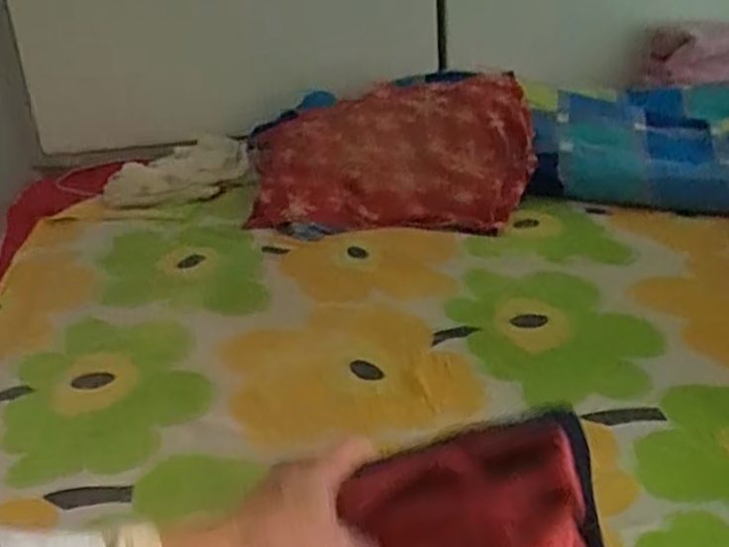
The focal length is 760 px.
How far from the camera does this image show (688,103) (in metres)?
1.586

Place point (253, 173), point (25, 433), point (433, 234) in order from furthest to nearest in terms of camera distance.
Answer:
point (253, 173), point (433, 234), point (25, 433)

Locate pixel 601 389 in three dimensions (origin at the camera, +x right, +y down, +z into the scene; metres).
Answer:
(0.300, 0.147, 0.964)

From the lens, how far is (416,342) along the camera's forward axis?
1.105 meters

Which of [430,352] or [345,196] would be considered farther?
[345,196]

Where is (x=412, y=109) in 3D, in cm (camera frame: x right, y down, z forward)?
(9.5, -32.3, 149.9)

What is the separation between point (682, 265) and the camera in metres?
1.221

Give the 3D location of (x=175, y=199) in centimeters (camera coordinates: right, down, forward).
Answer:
(-40.3, -15.8, 162.5)

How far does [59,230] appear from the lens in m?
1.654

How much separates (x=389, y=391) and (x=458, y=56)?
1.371 m

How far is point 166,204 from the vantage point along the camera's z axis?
1.630m

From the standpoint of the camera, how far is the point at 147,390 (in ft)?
3.532

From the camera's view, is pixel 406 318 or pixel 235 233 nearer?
pixel 406 318

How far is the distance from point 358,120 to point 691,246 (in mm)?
656

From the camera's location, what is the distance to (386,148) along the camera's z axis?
1476 mm

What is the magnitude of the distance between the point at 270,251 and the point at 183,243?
0.157m

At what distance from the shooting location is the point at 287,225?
4.800 feet

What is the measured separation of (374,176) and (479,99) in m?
0.256

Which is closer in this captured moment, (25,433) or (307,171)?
(25,433)

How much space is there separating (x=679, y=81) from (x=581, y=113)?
0.240 meters

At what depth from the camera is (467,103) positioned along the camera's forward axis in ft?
4.812

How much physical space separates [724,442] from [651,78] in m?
0.953

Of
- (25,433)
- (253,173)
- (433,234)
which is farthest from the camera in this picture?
(253,173)
